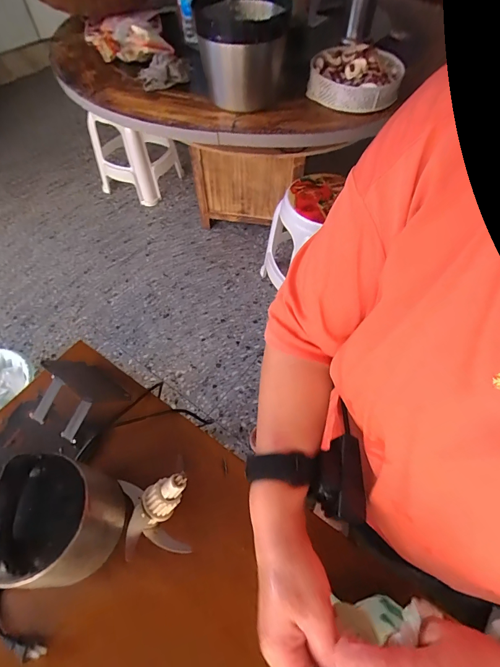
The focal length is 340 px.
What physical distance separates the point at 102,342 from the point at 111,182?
113.1cm

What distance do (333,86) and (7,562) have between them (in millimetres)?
1132

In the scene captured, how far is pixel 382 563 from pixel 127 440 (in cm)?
42.0

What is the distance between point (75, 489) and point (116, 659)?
255 millimetres

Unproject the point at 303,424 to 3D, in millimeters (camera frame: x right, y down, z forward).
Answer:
(48, 81, 307)

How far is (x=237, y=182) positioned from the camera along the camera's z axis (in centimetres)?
161.0

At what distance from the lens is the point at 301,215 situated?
3.792 ft

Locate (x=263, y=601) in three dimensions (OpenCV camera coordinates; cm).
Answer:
(1.0, 19.4, 25.0)

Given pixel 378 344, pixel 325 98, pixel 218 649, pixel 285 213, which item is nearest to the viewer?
pixel 378 344

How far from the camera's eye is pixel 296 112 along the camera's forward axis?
917mm

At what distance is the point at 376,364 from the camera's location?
0.240m

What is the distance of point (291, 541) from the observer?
0.265m

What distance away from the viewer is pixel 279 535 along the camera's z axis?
0.877ft

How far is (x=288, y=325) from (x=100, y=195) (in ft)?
6.818

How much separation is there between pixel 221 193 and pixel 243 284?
0.491 metres

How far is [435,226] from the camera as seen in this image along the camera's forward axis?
0.197 meters

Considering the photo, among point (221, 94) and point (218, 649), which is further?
point (221, 94)

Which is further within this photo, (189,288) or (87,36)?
(189,288)

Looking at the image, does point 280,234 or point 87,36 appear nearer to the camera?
point 87,36

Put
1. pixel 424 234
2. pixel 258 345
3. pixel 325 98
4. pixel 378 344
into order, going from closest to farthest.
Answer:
pixel 424 234
pixel 378 344
pixel 325 98
pixel 258 345

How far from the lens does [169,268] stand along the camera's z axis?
168.2cm

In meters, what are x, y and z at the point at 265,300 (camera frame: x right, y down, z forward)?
(0.071, -0.149, 1.550)

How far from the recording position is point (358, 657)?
21.9cm
